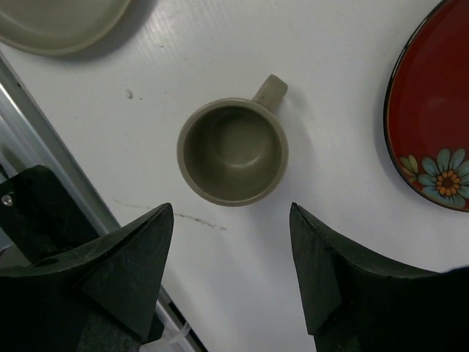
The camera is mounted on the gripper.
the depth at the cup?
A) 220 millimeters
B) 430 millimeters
A
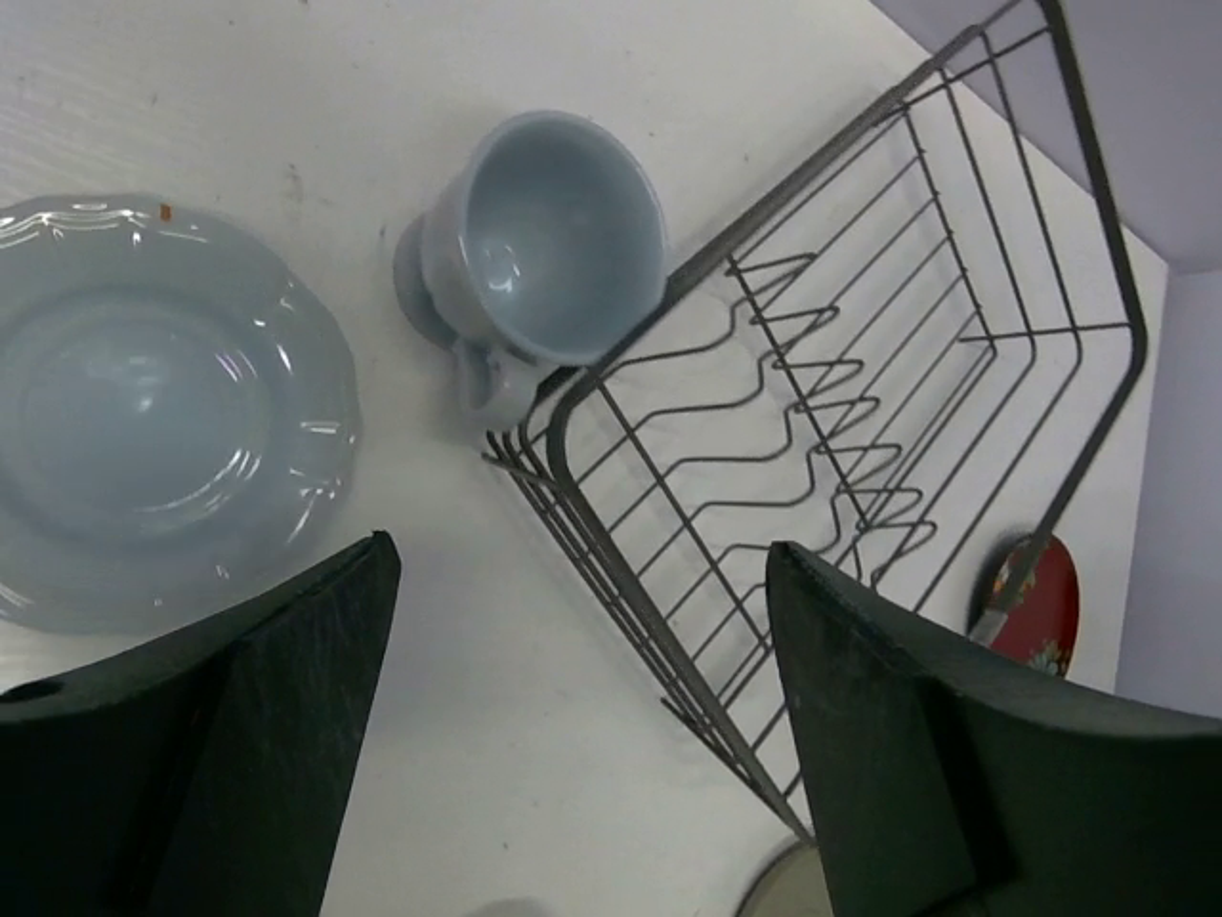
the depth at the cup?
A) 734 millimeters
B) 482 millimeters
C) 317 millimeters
C
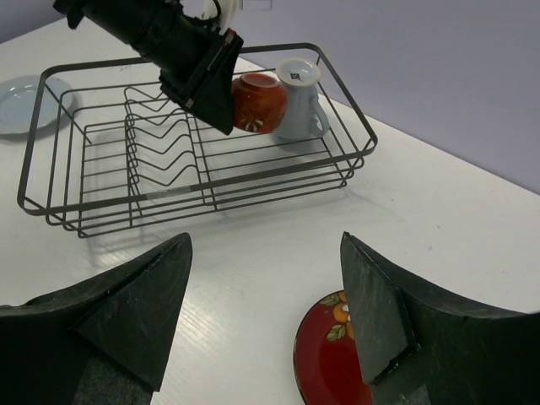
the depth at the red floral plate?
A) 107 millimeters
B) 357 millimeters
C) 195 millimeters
B
